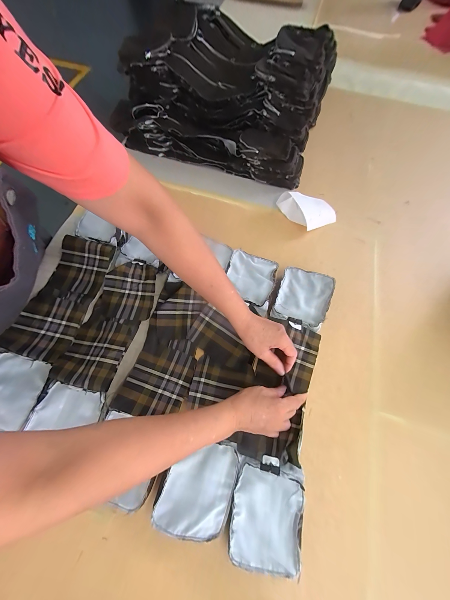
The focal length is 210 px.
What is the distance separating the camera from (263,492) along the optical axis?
1.121 feet

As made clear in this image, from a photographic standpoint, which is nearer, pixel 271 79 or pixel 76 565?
pixel 76 565

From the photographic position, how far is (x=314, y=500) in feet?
1.169

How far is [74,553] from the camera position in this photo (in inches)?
12.69

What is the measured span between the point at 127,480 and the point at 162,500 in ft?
0.532

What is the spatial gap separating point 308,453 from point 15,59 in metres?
0.589

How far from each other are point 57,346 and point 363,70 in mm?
1195

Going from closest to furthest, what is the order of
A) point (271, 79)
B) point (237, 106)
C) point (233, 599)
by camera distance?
point (233, 599), point (271, 79), point (237, 106)

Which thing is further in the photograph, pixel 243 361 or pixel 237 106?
pixel 237 106

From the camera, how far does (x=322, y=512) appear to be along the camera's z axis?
0.350 m

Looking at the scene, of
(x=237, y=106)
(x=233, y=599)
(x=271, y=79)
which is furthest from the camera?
(x=237, y=106)

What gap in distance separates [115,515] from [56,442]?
237 millimetres

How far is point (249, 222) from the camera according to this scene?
0.568m

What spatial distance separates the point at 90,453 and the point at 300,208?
59.5 cm

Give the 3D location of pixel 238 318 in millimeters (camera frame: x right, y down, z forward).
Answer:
(23, 31, 349)

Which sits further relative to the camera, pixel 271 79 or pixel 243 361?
pixel 271 79

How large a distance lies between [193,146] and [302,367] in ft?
2.142

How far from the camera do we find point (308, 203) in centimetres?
54.2

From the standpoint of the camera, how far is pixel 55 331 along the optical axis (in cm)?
42.7

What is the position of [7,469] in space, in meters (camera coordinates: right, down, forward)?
(-0.187, 0.146, 0.179)

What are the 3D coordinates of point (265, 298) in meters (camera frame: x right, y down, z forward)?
(0.088, -0.003, 0.459)

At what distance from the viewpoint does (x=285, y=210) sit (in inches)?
21.59

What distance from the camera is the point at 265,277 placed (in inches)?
19.04
